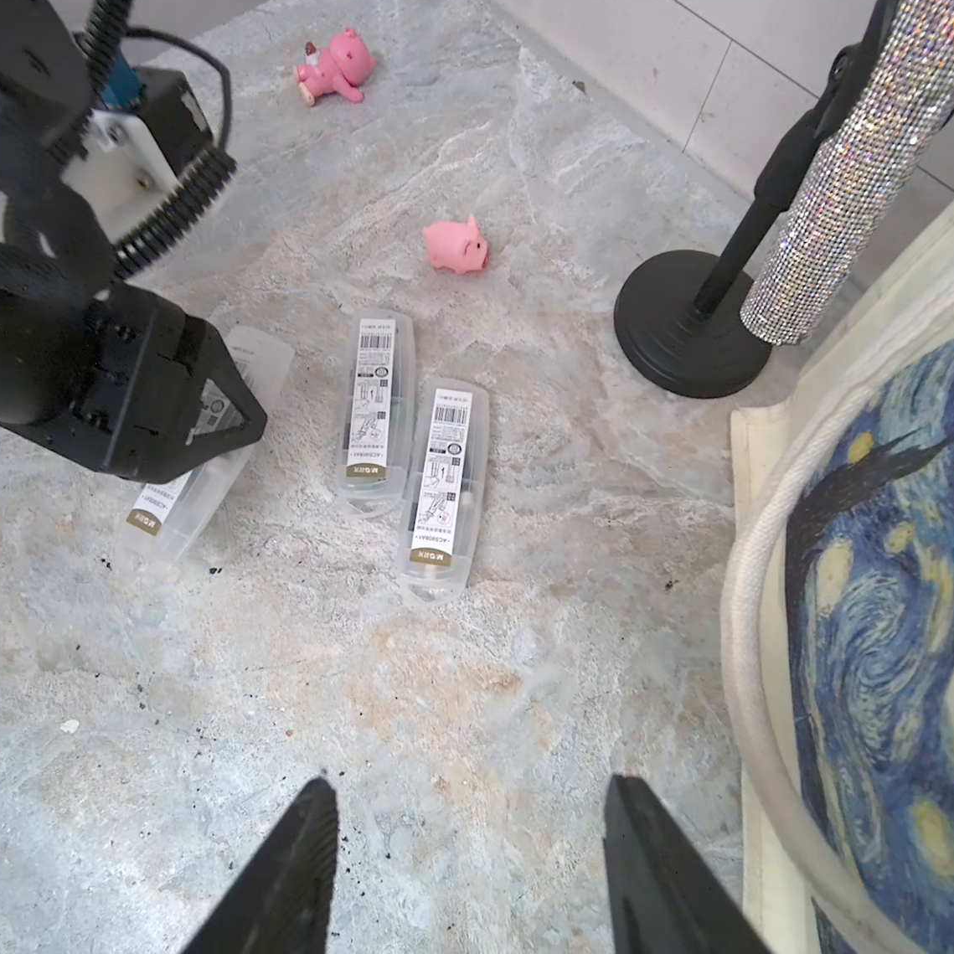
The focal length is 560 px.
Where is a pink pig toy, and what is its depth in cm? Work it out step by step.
Pixel: (343, 65)
Edges: (303, 98), (370, 54)
Size in the image = sqrt((370 - 303)**2 + (98 - 54)**2) = 80 px
Real size ~ 7.0 cm
Depth = focal length * real size / size in the image = 560 * 7.0 / 80 = 49.0 cm
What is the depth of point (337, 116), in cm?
50.1
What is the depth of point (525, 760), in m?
0.31
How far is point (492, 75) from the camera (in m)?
0.53
